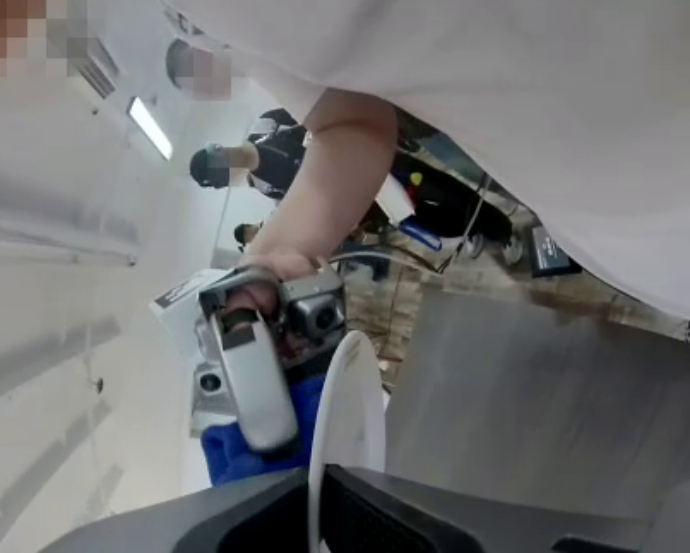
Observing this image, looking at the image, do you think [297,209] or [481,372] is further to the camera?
[481,372]

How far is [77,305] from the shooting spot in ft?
7.53

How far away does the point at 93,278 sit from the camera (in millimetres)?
2595

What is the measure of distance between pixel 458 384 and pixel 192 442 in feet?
16.81

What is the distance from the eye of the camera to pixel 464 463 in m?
0.51

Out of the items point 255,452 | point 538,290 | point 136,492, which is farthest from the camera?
point 136,492

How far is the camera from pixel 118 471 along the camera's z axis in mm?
2837

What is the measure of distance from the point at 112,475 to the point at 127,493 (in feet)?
2.24

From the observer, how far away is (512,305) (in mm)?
573

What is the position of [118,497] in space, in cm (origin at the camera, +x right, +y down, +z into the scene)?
(-428.2, 393.6, 263.2)

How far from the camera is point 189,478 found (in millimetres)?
3495

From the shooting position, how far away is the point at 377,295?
119.67 inches

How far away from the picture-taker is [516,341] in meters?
0.53

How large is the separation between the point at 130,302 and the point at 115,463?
310.5 centimetres

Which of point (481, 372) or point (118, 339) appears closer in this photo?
point (481, 372)

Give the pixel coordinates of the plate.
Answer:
[346,415]

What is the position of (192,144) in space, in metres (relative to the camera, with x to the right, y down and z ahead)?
(-2.432, -2.322, 3.869)

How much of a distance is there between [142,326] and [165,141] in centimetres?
279.5
